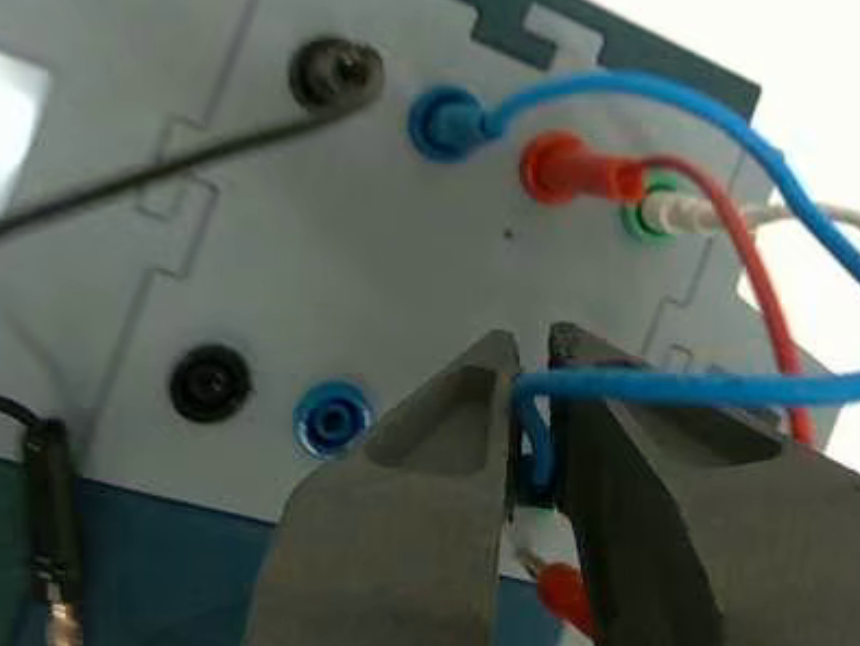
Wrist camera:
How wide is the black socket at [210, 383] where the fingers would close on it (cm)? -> 1.3 centimeters.
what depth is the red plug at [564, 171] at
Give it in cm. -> 17.0 centimeters.
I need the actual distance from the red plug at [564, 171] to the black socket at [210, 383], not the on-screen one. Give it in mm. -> 73 millimeters.
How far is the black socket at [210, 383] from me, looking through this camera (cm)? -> 16.1 centimeters.
